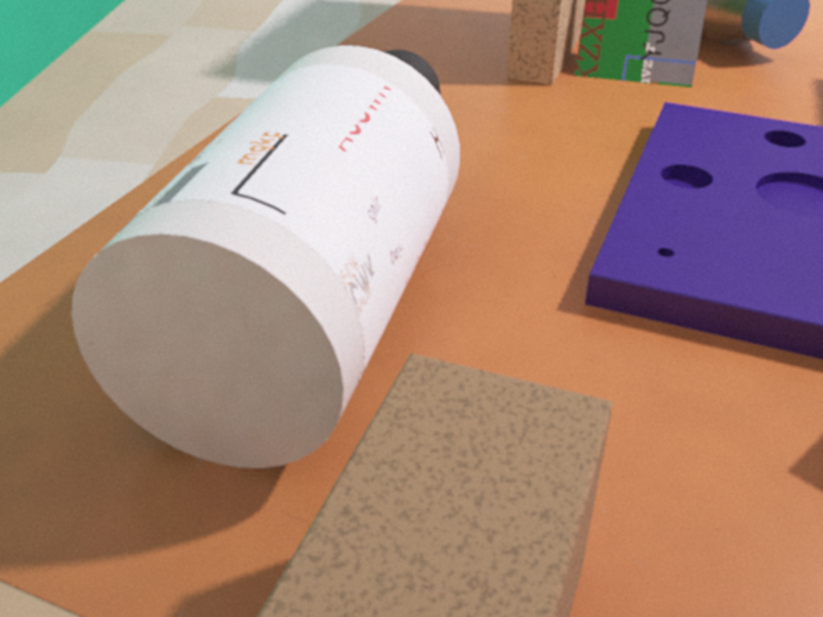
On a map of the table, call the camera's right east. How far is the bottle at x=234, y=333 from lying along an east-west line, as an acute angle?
roughly 75 deg

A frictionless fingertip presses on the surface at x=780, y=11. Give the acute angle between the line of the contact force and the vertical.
roughly 90 deg

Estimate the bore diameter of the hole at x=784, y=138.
roughly 16 millimeters

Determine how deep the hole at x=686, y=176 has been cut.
roughly 6 millimeters

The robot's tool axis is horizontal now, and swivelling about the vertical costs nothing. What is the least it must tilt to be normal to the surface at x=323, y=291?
roughly 35 deg

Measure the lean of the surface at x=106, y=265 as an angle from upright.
roughly 0 deg

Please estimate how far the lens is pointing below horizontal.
roughly 36 deg

